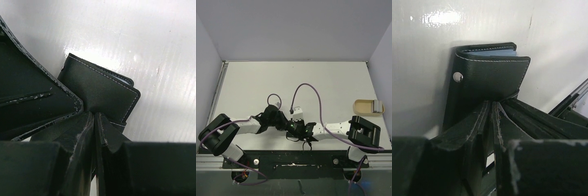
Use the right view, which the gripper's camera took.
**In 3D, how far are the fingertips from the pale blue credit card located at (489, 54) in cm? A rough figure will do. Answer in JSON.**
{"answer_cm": 4}

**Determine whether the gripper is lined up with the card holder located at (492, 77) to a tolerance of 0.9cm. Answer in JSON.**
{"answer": false}

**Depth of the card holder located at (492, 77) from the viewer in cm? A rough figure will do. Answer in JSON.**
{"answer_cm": 14}

